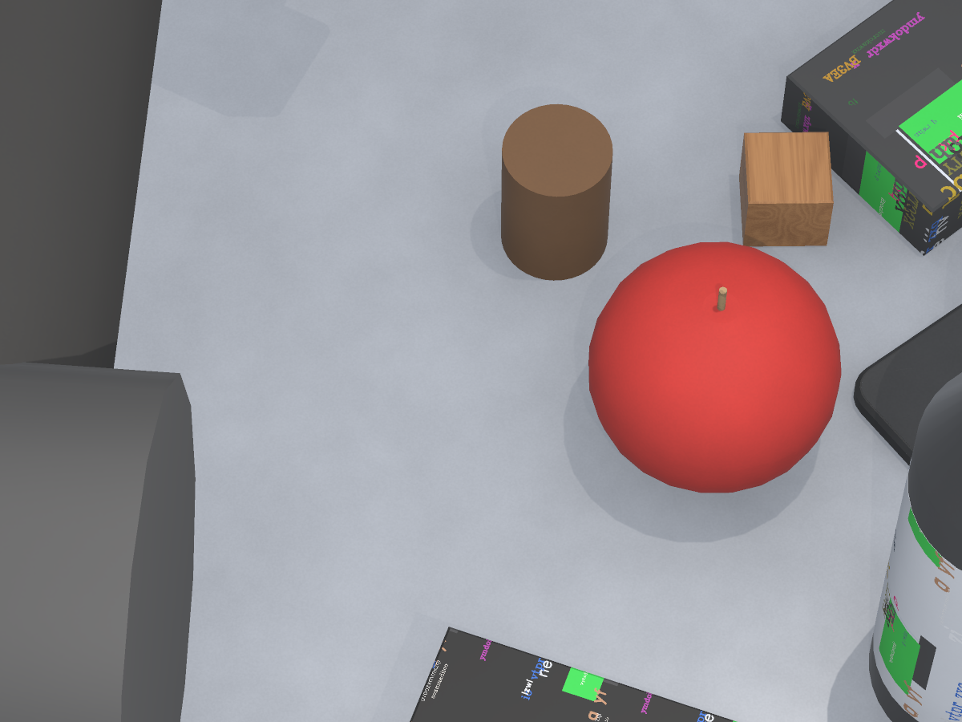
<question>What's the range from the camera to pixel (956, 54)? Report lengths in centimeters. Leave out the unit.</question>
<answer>122.2</answer>
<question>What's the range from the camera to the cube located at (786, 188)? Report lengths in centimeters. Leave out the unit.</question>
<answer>119.5</answer>
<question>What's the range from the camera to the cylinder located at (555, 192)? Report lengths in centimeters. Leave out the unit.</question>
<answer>116.6</answer>
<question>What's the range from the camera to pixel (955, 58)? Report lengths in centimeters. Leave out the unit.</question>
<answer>122.2</answer>
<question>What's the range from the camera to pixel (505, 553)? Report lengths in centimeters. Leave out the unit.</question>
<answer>115.9</answer>
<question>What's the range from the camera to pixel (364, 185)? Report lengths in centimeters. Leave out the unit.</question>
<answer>122.9</answer>
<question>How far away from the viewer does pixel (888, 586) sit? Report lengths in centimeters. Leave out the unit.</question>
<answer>108.4</answer>
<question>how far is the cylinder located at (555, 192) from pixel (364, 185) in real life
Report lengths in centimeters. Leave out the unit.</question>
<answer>9.0</answer>
